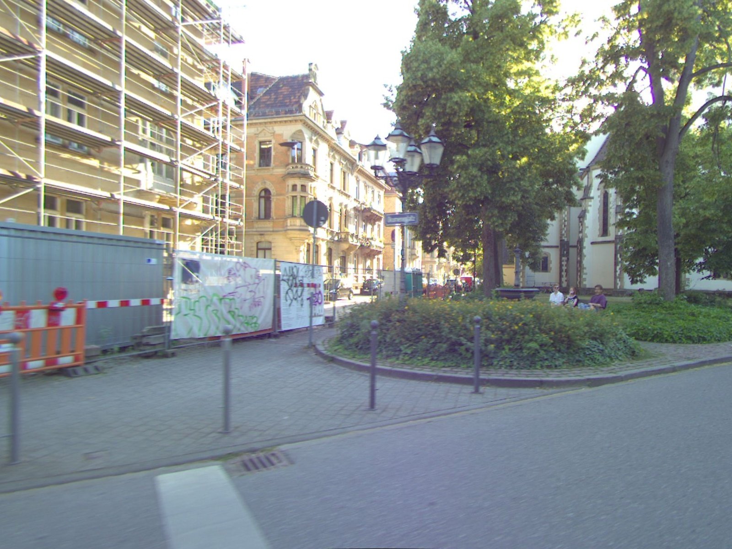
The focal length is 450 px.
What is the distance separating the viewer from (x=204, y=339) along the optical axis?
9913 mm

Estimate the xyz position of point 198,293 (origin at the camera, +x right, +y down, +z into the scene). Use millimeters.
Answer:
(-3409, 361, 9345)

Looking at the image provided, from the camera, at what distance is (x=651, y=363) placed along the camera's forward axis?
25.4 feet

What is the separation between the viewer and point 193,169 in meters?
22.2

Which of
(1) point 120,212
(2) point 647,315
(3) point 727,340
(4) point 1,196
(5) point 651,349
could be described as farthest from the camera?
(1) point 120,212

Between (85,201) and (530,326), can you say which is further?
(85,201)

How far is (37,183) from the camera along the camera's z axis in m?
14.9

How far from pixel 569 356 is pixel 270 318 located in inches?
290

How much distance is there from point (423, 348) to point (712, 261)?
56.4ft

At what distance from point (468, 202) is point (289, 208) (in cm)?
2226

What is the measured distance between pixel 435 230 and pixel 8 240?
22465 millimetres

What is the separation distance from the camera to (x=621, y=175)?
14.9m

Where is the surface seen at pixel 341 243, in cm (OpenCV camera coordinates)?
(-240, -289, 4435)

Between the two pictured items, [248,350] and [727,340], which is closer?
[248,350]

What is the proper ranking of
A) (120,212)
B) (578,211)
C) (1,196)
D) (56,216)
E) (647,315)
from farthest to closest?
(578,211) > (120,212) > (56,216) > (1,196) > (647,315)

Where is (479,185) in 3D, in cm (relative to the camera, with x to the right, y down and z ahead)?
(365, -274, 1433)

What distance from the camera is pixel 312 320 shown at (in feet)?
45.6

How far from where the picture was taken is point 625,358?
8219 millimetres

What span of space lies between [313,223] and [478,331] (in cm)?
444

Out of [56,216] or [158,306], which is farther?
[56,216]

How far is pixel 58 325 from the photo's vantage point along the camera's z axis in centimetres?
684

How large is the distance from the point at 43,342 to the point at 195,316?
2.50 m

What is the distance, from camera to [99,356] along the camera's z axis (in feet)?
27.6
